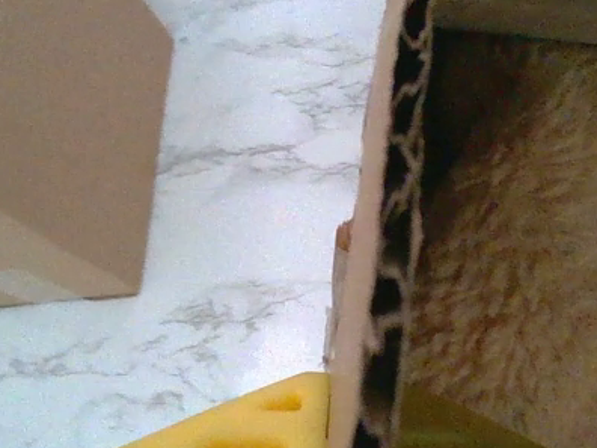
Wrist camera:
The spot at x=177, y=341 is at a depth of 0.39 meters.
From the viewpoint of this photo, the spot at x=329, y=242 is 0.38 meters away.
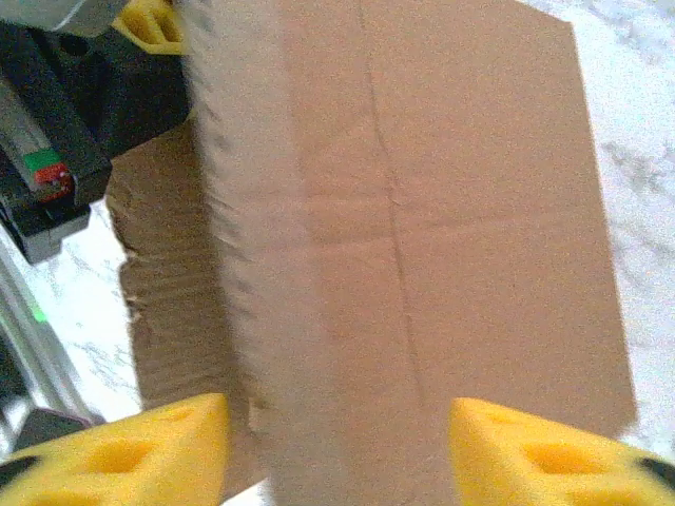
The spot at x=488, y=489 is at a depth of 0.07 meters.
From the viewpoint of this photo, the spot at x=23, y=381 is 0.42 meters away.
